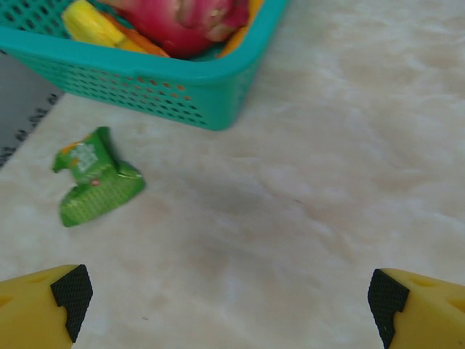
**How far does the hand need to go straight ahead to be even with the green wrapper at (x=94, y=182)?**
around 139 mm

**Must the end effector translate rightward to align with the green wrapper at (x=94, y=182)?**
no

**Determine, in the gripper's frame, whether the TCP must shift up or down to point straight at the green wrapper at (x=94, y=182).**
down

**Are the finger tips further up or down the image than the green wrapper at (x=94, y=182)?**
down

